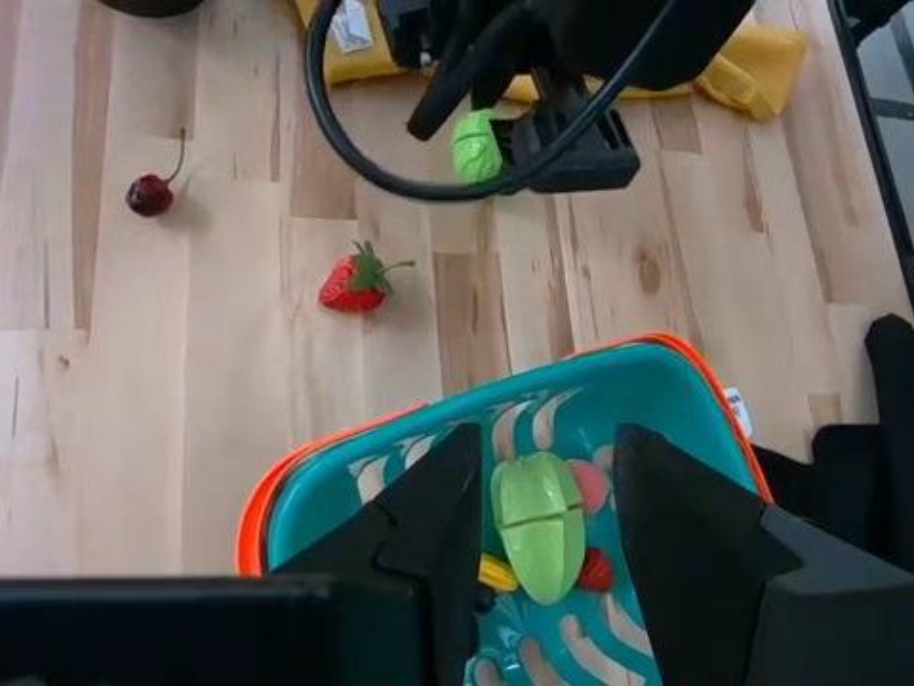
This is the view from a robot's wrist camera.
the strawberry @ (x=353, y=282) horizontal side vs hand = Left
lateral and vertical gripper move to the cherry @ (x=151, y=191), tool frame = 8 in left and 1 in up
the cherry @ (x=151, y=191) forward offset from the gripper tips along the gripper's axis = 9 in
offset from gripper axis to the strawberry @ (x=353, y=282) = 4 in left and 1 in down
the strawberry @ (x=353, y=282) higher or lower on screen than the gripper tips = Higher
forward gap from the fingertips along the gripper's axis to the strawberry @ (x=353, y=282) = 9 in
